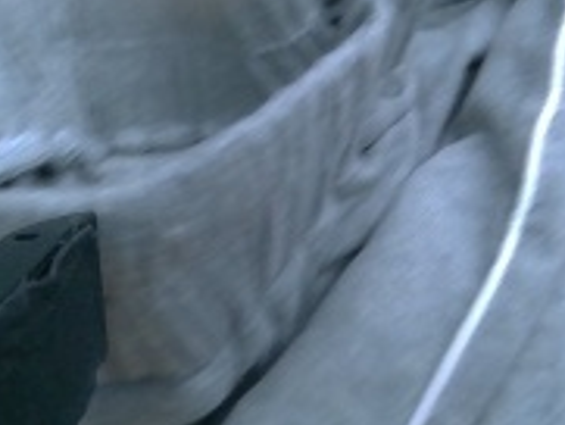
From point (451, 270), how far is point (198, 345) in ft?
0.204

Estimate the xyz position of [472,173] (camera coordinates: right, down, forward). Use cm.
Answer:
(4.9, -1.0, 17.3)

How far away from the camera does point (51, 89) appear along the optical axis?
0.198m

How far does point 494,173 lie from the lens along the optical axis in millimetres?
171

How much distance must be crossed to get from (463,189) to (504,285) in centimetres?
2.9

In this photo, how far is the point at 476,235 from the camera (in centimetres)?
16.2

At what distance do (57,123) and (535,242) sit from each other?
13.4 centimetres

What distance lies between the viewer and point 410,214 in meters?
0.167

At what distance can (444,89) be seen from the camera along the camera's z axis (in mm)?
196

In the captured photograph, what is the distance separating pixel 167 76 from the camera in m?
0.201

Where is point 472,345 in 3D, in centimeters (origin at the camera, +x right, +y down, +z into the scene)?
(4.1, 2.8, 14.4)

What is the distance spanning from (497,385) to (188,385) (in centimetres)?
6.6

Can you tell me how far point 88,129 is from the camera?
0.200m

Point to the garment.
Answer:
(266, 151)

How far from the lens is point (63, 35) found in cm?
19.9
